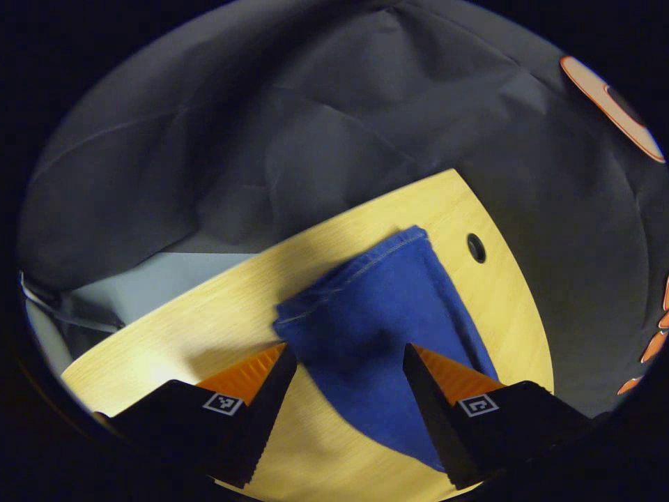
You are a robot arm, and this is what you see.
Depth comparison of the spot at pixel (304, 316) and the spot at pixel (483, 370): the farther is the spot at pixel (483, 370).
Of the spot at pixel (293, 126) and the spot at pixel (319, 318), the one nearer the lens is the spot at pixel (319, 318).
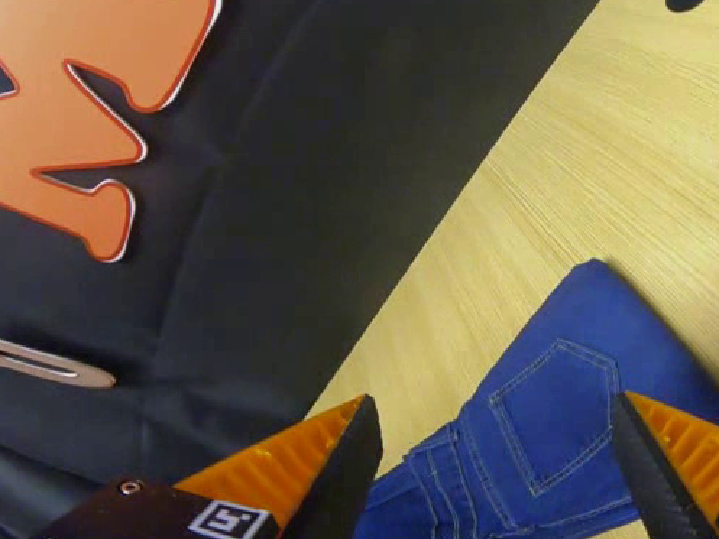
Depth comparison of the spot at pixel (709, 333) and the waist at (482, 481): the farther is the waist at (482, 481).
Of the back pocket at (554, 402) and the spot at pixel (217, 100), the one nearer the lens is the back pocket at (554, 402).
